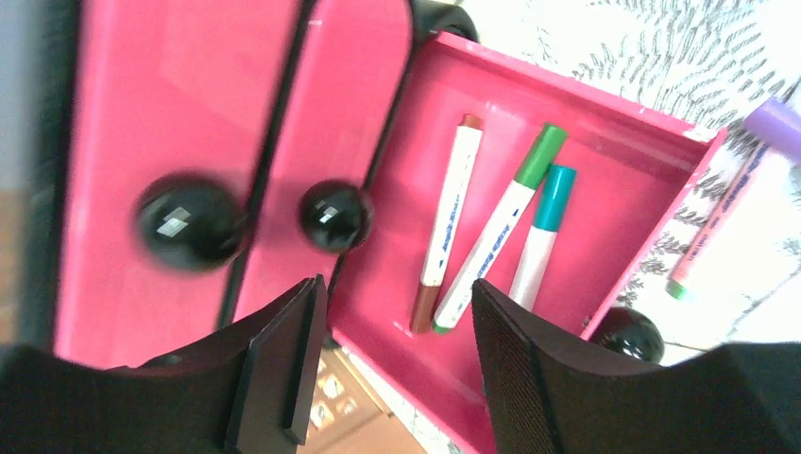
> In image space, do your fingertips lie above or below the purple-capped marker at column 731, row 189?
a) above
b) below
b
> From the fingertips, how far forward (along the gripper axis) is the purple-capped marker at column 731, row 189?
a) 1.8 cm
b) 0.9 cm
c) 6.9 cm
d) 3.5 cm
d
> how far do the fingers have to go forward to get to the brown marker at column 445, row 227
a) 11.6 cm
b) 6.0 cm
b
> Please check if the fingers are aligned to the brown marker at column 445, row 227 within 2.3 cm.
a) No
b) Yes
a
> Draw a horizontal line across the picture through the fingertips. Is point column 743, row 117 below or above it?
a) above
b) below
a
